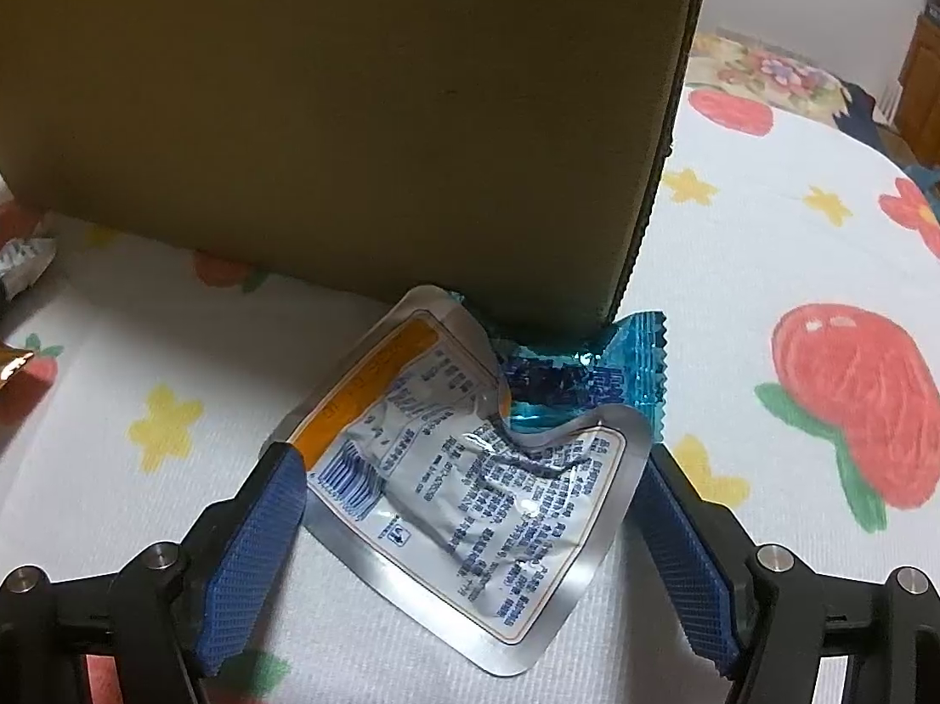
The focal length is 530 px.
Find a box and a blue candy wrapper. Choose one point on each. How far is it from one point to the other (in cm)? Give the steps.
Box: pixel (328, 89), depth ≈ 9.5 cm
Blue candy wrapper: pixel (591, 380), depth ≈ 11.7 cm
Difference in the image plane ≈ 8.2 cm
Depth difference = 11.7 - 9.5 = 2.2 cm
Distance = sqrt(difference in the image plane^2 + depth difference^2) = sqrt(8.2^2 + 2.2^2) = 8.5 cm
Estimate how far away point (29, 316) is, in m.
0.153
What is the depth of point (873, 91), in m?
1.415
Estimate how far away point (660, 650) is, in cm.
9.2
